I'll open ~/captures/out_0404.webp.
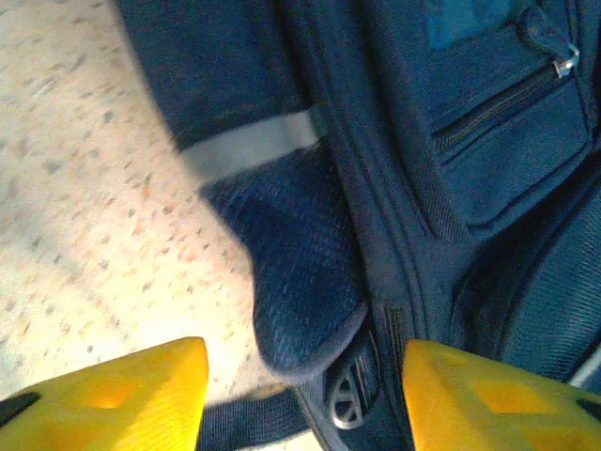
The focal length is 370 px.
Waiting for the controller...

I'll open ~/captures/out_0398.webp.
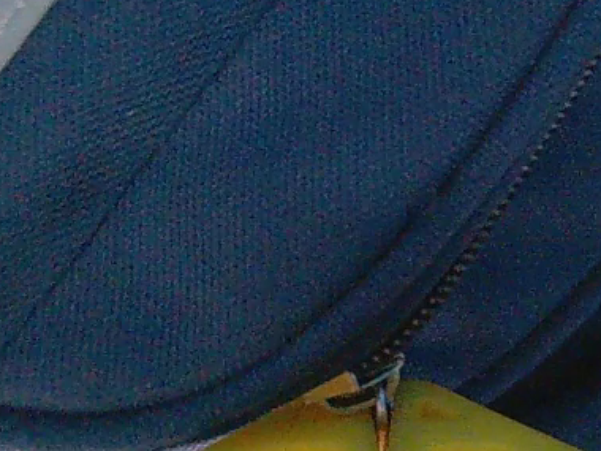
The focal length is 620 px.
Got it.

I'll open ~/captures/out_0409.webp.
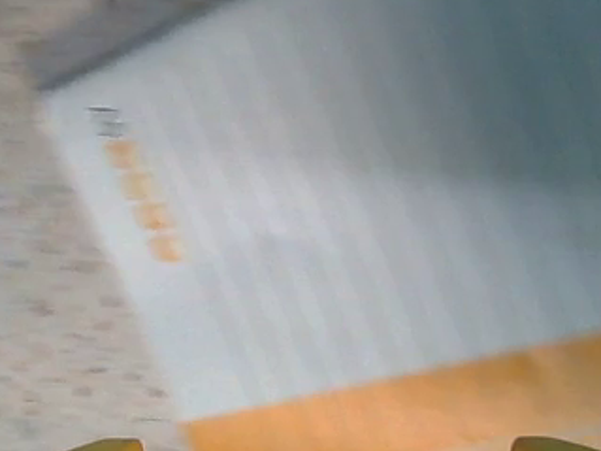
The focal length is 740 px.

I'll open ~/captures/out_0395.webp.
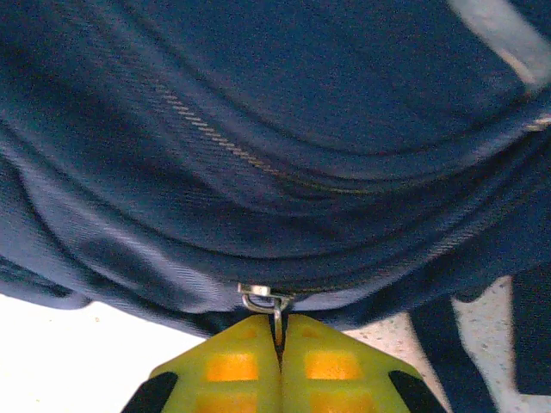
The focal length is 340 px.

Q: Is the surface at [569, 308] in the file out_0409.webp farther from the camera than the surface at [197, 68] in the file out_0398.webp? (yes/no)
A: Yes.
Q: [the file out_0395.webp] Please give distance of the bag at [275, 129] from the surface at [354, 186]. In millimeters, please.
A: 23 millimetres.
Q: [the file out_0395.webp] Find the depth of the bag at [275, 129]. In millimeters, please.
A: 74 millimetres.
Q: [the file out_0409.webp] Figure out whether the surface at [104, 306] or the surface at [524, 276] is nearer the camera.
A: The surface at [524, 276].
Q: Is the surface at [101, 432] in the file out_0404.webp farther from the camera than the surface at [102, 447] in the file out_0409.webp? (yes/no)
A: No.
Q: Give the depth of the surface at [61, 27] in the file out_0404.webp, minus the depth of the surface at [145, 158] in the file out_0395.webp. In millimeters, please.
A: 44 millimetres.
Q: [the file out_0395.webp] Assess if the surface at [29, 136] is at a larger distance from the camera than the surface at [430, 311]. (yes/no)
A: No.
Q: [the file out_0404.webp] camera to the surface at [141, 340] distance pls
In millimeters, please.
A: 144 millimetres.
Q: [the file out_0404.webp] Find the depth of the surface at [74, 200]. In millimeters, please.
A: 127 millimetres.
